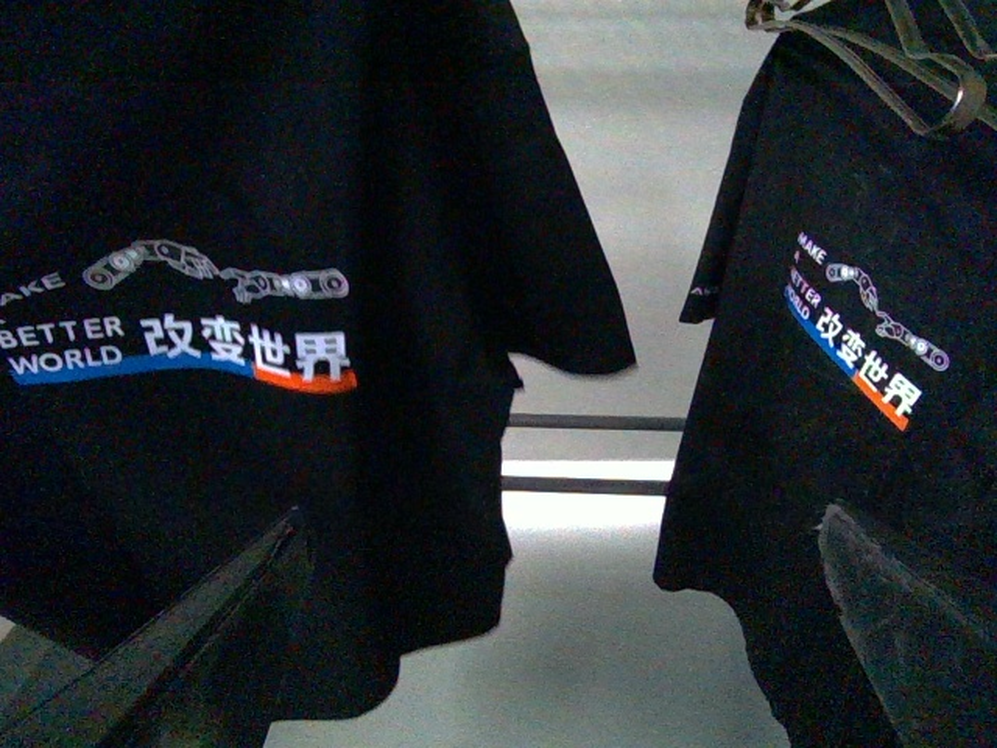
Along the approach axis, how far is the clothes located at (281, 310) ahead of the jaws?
9 in
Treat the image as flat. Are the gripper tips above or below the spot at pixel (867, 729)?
above
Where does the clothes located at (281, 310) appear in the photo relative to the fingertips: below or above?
above
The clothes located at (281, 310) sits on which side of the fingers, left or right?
left
